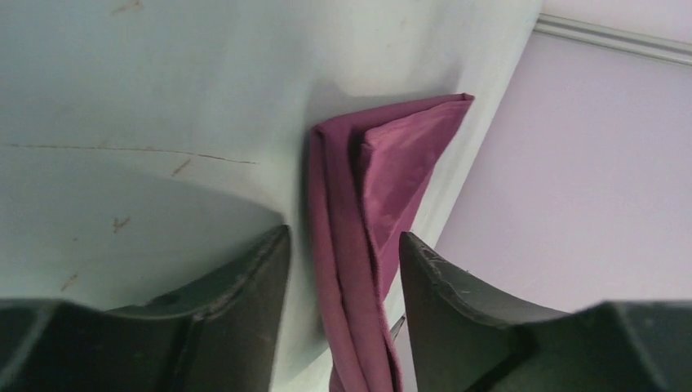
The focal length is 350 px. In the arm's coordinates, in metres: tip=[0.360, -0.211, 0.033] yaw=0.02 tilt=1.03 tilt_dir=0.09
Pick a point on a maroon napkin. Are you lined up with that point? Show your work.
Maroon napkin: pixel (410, 136)
Going straight down, the gripper lands at: (344, 239)
Error right in the picture: about 0.094 m
Error up in the picture: about -0.012 m, after correcting for the viewing angle (in raw pixels, the point is above the landing spot)
Picture right, in the arm's axes = (cos(yaw), sin(yaw)) = (cos(0.02), sin(0.02)) = (1.000, 0.020)
Picture up, in the arm's axes = (-sin(yaw), cos(yaw)) = (-0.020, 1.000)
Move = error right * picture right + error up * picture up = 0.094 * (1.000, 0.020) + (-0.012) * (-0.020, 1.000) = (0.094, -0.010) m
Target = tip + move = (0.360, -0.211) + (0.094, -0.010) = (0.454, -0.221) m
Distance to move = sqrt(0.094^2 + (-0.010)^2) = 0.095 m
Lined up (within 0.02 m)? 0.095 >= 0.02, so no
